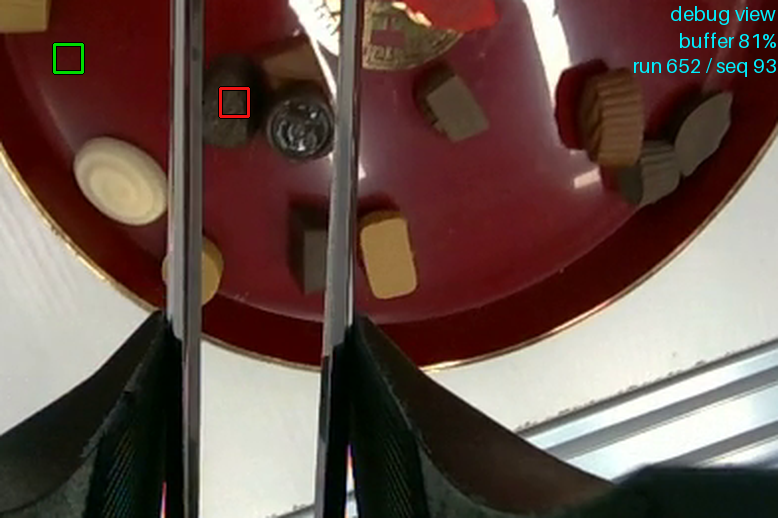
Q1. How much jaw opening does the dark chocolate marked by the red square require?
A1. 0.8 inches

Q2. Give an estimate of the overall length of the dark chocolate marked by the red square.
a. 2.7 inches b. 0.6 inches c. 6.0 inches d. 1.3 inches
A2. d. 1.3 inches

